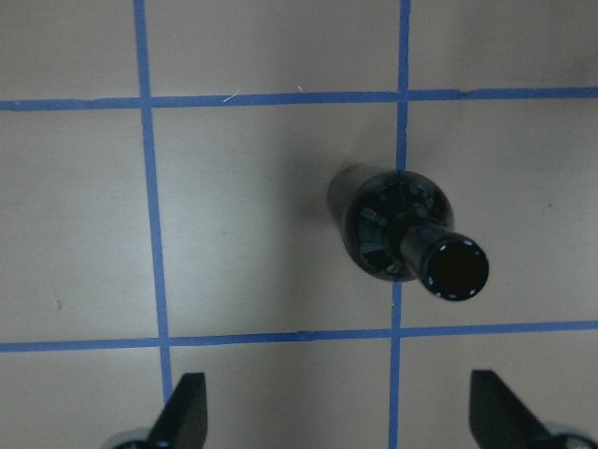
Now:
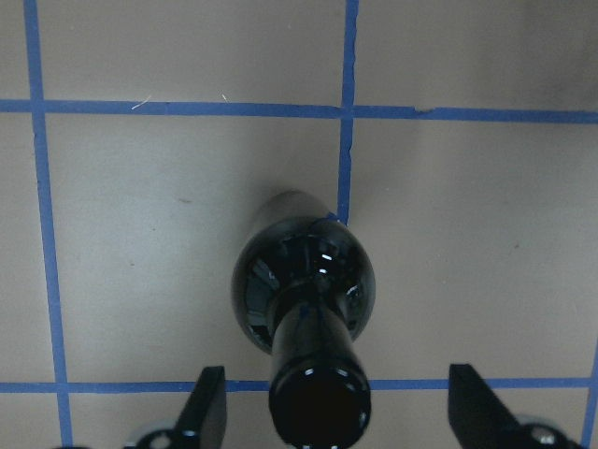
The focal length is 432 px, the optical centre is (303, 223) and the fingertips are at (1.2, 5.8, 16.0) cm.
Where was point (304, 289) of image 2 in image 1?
[407, 218]
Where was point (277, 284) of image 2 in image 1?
[383, 220]
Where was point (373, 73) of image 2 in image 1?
[423, 62]
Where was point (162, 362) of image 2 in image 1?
[250, 316]
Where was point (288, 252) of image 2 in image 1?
[386, 197]
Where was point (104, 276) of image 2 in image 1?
[200, 244]
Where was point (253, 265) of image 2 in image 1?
[360, 211]
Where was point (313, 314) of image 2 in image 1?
[425, 228]
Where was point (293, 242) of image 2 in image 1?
[389, 190]
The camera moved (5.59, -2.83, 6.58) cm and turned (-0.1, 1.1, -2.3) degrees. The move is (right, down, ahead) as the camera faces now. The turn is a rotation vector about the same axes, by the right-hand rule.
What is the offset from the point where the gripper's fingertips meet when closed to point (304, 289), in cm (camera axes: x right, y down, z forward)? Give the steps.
Match in image 1: (407, 218)
Lens distortion: small
Corrected for the turn = (407, 218) rotated by (0.1, -1.1, 2.3) degrees = (398, 221)
Disparity in x = 398 - 304 = 94 px
Pixels from centre = 398 - 303 = 95 px
Depth = (focal length * move right - pixels from centre * move ahead) / disparity = (432 * 5.59 - 95 * 6.58) / 94 = (2414.88 - 625.1) / 94 = 1789.78 / 94 = 19.0 cm
Right of the camera = (x - centre x) * depth / focal length = (304 - 303) * 19.0 / 432 = 0.0 cm
Down from the camera = (y - centre y) * depth / focal length = (289 - 223) * 19.0 / 432 = 2.9 cm
Offset = (right, down, depth) - fingertips = (0.0, 2.9, 19.0) - (1.2, 5.8, 16.0) = (-1.2, -2.9, 3.0) cm
Between the fingers? no
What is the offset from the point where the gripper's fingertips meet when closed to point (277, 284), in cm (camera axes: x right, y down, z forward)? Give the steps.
Match in image 1: (383, 220)
Lens distortion: small
Corrected for the turn = (383, 220) rotated by (0.1, -1.1, 2.3) degrees = (375, 222)
Disparity in x = 375 - 277 = 98 px
Pixels from centre = 375 - 303 = 72 px
Depth = (focal length * move right - pixels from centre * move ahead) / disparity = (432 * 5.59 - 72 * 6.58) / 98 = (2414.88 - 473.76) / 98 = 1941.12 / 98 = 19.8 cm
Right of the camera = (x - centre x) * depth / focal length = (277 - 303) * 19.8 / 432 = -1.2 cm
Down from the camera = (y - centre y) * depth / focal length = (284 - 223) * 19.8 / 432 = 2.8 cm
Offset = (right, down, depth) - fingertips = (-1.2, 2.8, 19.8) - (1.2, 5.8, 16.0) = (-2.4, -3.0, 3.8) cm
Between the fingers? no
